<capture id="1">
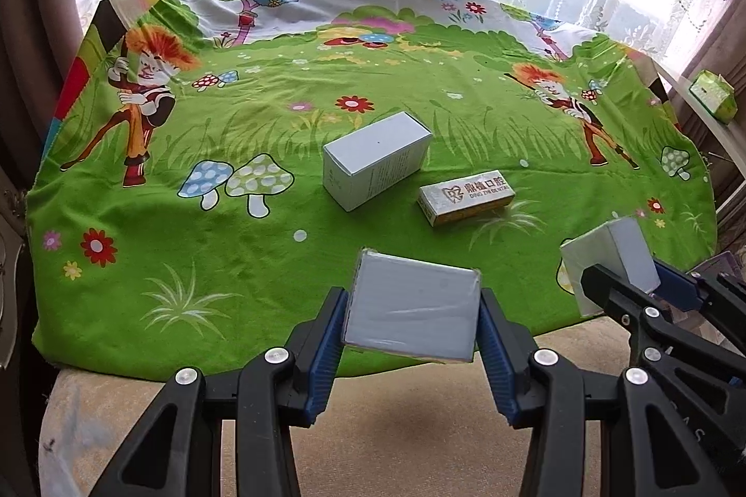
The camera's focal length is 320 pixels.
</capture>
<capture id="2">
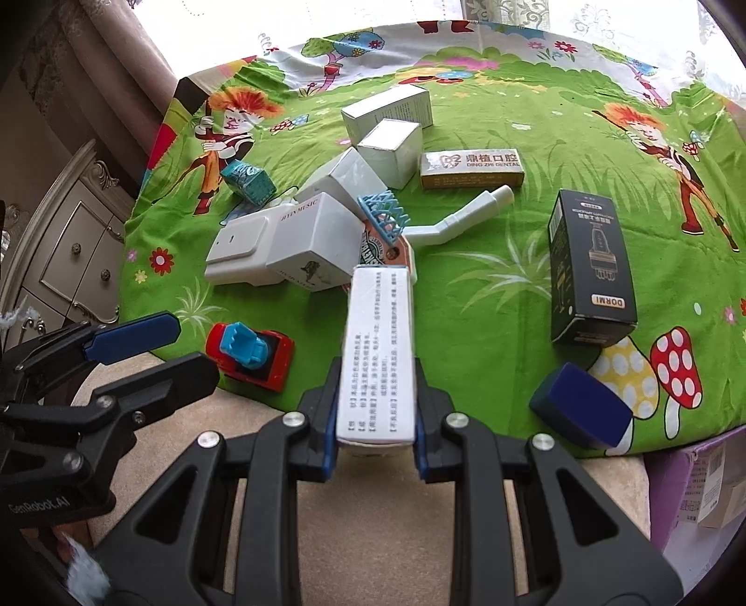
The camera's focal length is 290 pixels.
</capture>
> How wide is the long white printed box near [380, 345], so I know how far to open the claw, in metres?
about 0.024 m
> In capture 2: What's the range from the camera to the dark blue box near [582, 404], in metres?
about 0.095 m
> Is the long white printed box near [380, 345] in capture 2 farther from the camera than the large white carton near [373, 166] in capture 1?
no
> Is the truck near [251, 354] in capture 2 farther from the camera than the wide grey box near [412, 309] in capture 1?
yes
